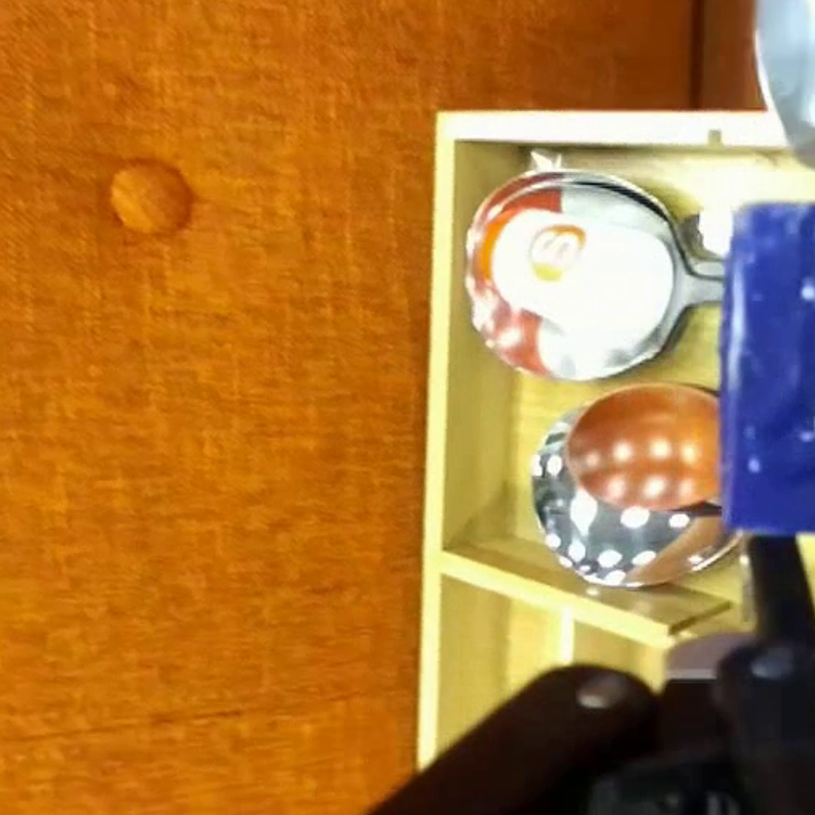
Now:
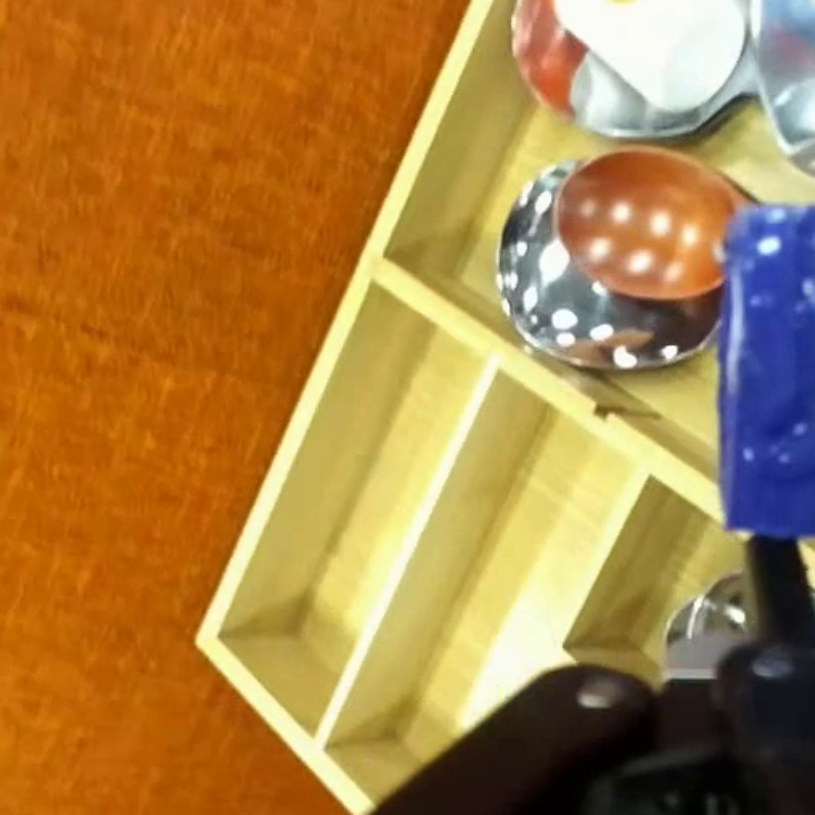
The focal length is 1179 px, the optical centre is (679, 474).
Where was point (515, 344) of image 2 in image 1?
[579, 592]
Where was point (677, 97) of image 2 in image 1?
[630, 337]
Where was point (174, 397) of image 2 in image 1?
[316, 737]
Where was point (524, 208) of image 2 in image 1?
[542, 475]
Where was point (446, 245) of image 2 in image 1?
[490, 513]
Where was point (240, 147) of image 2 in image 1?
[290, 513]
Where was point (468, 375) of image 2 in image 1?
[551, 635]
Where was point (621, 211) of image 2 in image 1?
[622, 450]
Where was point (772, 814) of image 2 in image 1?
on the gripper
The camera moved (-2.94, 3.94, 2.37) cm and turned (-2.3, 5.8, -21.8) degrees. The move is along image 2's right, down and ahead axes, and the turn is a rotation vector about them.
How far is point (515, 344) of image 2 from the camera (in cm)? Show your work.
Match in image 1: (579, 592)
Lens distortion: small
With the camera's turn undone = (579, 592) rotated by (2.3, -5.8, 21.8) degrees = (432, 478)
Disparity in y = 478 - 344 = 134 px
Pixels from centre = 478 - 474 = 4 px
Depth = (focal length × move down - pixels from centre × move ahead) / disparity = (1179 × 3.94 - 4 × 2.37) / 134 = (4645.26 - 9.48) / 134 = 4635.78 / 134 = 34.6 cm
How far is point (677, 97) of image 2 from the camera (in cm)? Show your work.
Match in image 1: (630, 337)
Lens distortion: small
With the camera's turn undone = (630, 337) rotated by (2.3, -5.8, 21.8) degrees = (576, 258)
Disparity in y = 258 - 97 = 161 px
Pixels from centre = 258 - 474 = -216 px
Depth = (focal length × move down - pixels from centre × move ahead) / disparity = (1179 × 3.94 - (-216) × 2.37) / 161 = (4645.26 - (-511.92)) / 161 = 5157.18 / 161 = 32.0 cm
